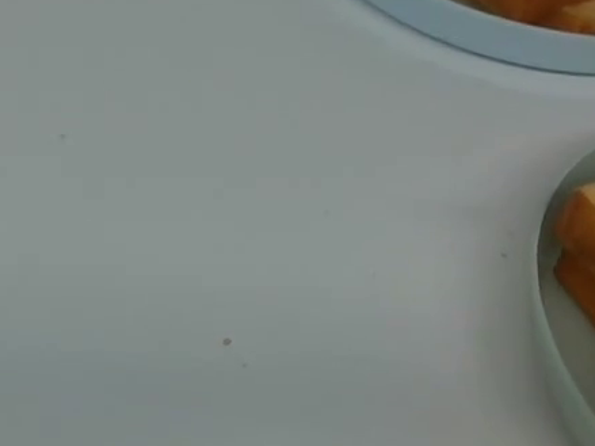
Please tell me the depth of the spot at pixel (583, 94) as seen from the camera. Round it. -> I'd say 17 inches.
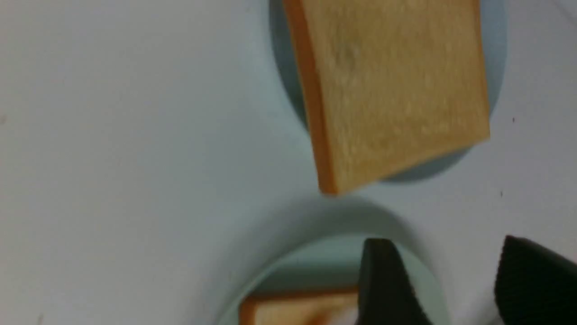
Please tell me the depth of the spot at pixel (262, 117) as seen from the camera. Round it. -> I'd say 9 inches.
